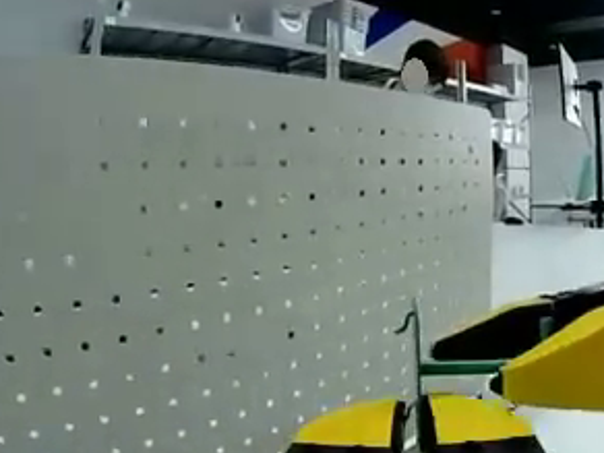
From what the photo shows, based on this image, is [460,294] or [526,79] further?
[526,79]

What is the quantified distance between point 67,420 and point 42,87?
19.6 centimetres

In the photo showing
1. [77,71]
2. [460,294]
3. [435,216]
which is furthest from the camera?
[460,294]

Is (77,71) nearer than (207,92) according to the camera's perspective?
Yes

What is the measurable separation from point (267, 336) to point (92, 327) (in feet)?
0.429

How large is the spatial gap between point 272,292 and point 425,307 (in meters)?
0.186

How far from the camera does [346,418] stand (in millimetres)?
98

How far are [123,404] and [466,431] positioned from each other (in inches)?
9.61

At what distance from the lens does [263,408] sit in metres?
0.320

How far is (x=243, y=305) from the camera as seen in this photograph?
0.305 m

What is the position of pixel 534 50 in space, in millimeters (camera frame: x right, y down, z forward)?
(2806, -2191, 4540)

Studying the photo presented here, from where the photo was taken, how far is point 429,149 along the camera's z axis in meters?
0.411

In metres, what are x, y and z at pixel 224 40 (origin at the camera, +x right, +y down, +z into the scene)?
(-0.491, -1.053, 2.362)

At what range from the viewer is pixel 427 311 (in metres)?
0.431

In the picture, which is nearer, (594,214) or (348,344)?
(348,344)

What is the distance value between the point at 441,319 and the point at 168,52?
254.3cm

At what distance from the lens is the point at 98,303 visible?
24.5cm

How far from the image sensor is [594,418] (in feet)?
1.311

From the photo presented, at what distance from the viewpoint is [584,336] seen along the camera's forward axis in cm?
9.5

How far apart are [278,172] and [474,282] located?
29.6cm

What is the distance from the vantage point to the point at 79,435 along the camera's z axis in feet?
0.772

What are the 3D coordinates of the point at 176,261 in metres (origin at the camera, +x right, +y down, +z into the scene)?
(-0.081, 0.023, 0.274)

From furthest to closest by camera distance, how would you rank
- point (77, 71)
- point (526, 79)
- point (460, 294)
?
point (526, 79) > point (460, 294) > point (77, 71)
